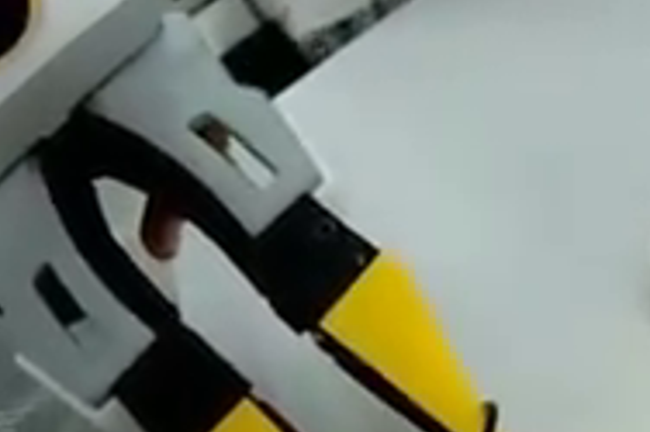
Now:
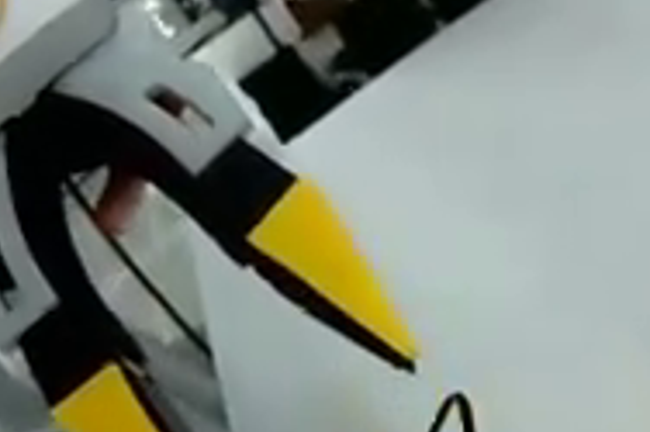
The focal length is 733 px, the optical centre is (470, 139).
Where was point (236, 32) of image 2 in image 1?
[219, 8]
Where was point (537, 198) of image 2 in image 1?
[514, 148]
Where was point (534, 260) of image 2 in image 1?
[509, 209]
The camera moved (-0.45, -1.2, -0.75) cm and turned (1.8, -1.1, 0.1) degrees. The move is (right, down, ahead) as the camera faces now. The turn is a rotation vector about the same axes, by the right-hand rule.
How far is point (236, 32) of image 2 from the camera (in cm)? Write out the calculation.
In image 1: (219, 8)
Lens distortion: too large to triangulate
Depth by eye ≈ 372.6 cm
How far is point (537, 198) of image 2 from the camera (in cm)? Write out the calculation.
In image 1: (514, 148)
Lens distortion: small
Corrected for the turn = (514, 148) rotated by (-1.8, 1.1, -0.1) degrees = (528, 171)
Parallax in y = 171 − 198 = -27 px
Pixels from centre = 171 − 139 = 32 px
Depth = (focal length × move down − pixels from centre × move ahead) ÷ parallax = (733 × (-1.2) − 32 × (-0.75)) ÷ (-27) = (-879.6 − (-24)) ÷ (-27) = -855.6 ÷ (-27) = 31.7 cm
